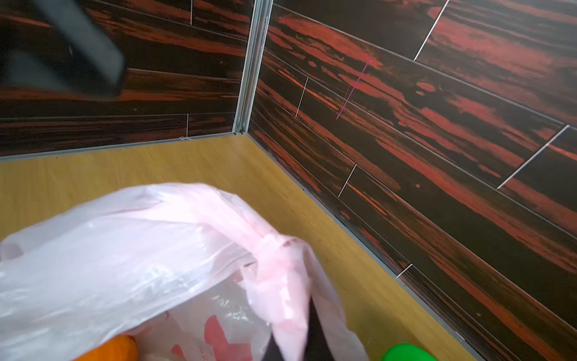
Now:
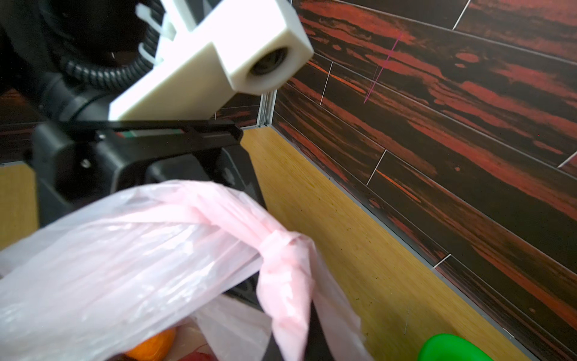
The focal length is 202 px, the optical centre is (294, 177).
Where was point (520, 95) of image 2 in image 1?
[468, 124]
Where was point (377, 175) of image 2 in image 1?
[348, 188]
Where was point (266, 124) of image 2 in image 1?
[242, 131]
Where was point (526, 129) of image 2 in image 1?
[473, 154]
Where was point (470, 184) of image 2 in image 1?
[428, 200]
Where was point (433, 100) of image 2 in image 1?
[397, 122]
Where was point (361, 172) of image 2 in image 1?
[334, 184]
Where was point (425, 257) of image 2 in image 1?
[390, 266]
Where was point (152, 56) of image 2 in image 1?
moved
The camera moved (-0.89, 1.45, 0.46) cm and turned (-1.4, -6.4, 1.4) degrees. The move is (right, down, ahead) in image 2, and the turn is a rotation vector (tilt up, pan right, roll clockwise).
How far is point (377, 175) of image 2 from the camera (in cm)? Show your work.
In image 1: (348, 188)
Lens distortion: small
Without the rotation = (348, 188) rotated by (1.4, 6.4, -1.4) degrees = (373, 182)
Parallax in y = 182 − 175 = 7 px, too small to triangulate
Estimated depth ≈ 51.0 cm
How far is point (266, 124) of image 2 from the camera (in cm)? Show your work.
In image 1: (242, 131)
Lens distortion: small
Without the rotation = (242, 131) rotated by (1.4, 6.4, -1.4) degrees = (264, 128)
Parallax in y = 128 − 124 = 4 px, too small to triangulate
Estimated depth ≈ 78.9 cm
